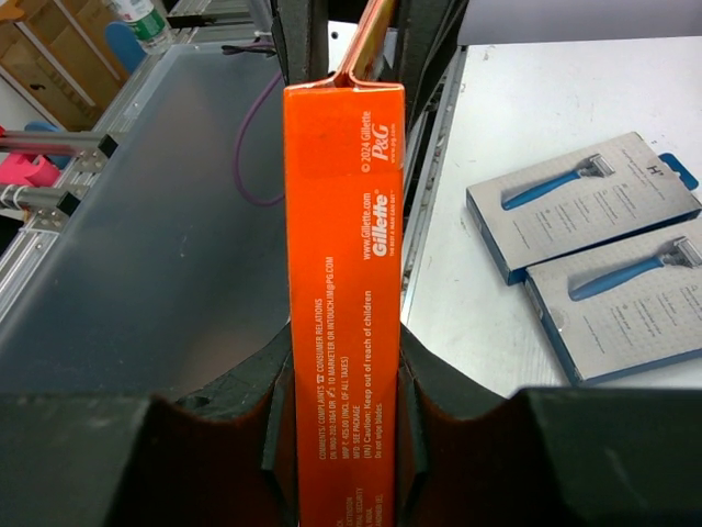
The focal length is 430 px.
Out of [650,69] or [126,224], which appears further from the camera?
[126,224]

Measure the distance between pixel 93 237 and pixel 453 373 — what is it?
0.670m

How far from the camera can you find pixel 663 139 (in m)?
0.481

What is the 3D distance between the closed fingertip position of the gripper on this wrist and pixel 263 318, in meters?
0.357

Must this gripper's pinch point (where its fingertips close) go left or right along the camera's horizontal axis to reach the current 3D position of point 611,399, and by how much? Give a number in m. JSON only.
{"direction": "right", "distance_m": 0.023}

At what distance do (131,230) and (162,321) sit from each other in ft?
0.570

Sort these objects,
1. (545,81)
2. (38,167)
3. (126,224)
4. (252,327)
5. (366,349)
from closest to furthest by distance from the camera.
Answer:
(366,349) → (252,327) → (545,81) → (126,224) → (38,167)

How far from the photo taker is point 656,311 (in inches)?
14.22

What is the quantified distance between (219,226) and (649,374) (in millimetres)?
502

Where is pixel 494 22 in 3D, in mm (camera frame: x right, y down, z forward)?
(218, -359, 641)

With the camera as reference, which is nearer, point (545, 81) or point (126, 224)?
point (545, 81)

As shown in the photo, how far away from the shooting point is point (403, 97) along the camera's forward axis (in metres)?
0.083

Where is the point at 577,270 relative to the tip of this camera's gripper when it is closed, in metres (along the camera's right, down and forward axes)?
(0.213, -0.011, 0.246)

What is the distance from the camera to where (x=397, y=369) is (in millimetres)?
94

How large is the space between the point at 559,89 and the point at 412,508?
1.998ft

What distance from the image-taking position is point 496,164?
1.701 ft

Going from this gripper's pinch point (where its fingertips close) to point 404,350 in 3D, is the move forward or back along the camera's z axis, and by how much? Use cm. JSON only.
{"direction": "back", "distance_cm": 4.6}

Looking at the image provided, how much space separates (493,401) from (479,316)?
379mm

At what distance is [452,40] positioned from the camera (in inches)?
6.21

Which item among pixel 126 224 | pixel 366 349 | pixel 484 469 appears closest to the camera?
pixel 484 469

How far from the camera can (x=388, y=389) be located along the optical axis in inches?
3.69

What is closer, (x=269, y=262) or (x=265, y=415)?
(x=265, y=415)

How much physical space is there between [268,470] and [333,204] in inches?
1.94

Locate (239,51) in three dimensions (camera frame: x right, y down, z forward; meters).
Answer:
(-0.195, -0.377, 0.766)

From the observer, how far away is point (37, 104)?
1.387m

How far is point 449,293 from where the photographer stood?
452 mm

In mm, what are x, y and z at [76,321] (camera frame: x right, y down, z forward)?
(-354, 77, 556)
